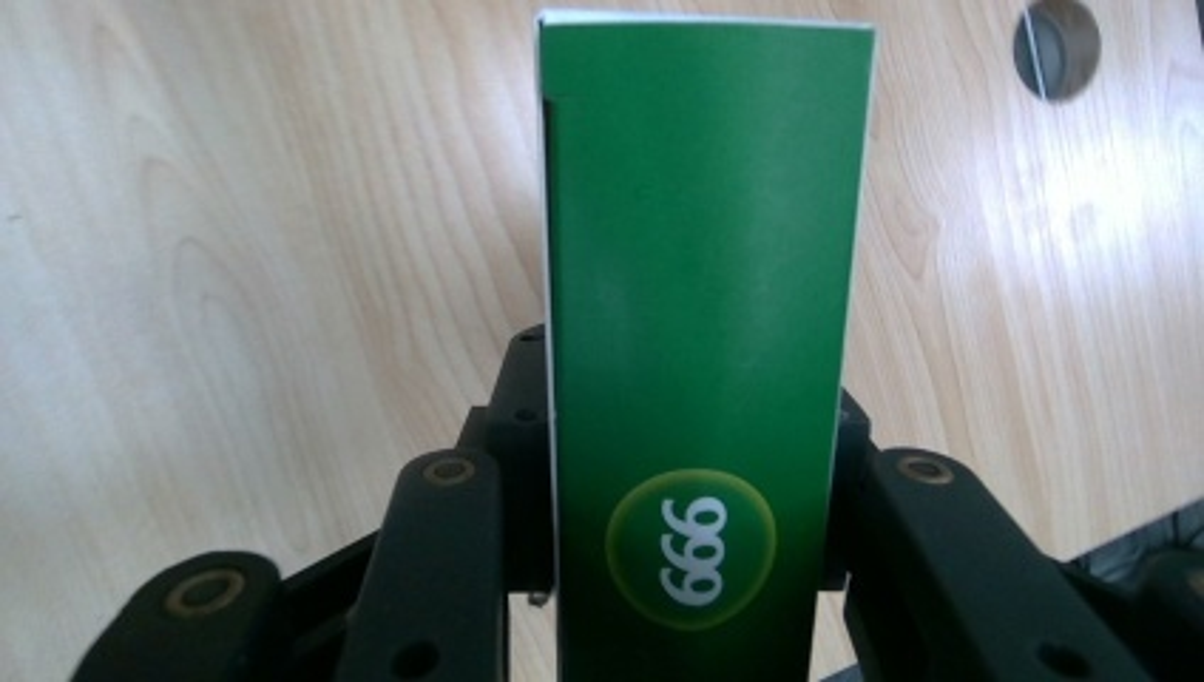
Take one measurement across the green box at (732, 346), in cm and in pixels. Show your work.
Real size ≈ 3.1 cm
Edge pixels: (552, 346), (841, 346)
Size in pixels = 841 − 552 = 289 px
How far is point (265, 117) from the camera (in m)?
0.224
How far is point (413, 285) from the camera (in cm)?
23.9
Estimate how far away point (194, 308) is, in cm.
22.4
